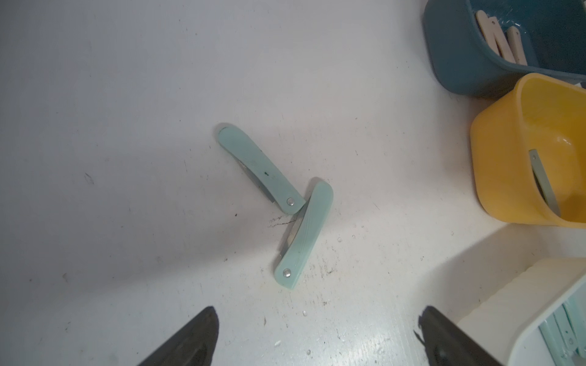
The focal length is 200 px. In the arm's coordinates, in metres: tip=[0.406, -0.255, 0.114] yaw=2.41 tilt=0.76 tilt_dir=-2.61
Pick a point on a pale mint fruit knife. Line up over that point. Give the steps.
Pale mint fruit knife: pixel (312, 211)
Where the gripper would land: (282, 283)
Offset right in the image ≈ 0.027 m
Offset up in the image ≈ 0.062 m
Image right, in the arm's axes = (cos(yaw), sin(yaw)) = (cos(2.41), sin(2.41)) = (-0.744, 0.668)
Image up, in the arm's axes = (-sin(yaw), cos(yaw)) = (-0.668, -0.744)
Move = offset right × image right + offset up × image up = 0.027 × (-0.744, 0.668) + 0.062 × (-0.668, -0.744) = (-0.062, -0.028) m
Target = tip + move = (0.406, -0.255) + (-0.062, -0.028) = (0.344, -0.283) m
Length of the move = √((-0.062)² + (-0.028)²) = 0.068 m
Lined up to begin with (within 0.02 m)? 0.068 ≥ 0.02, so no
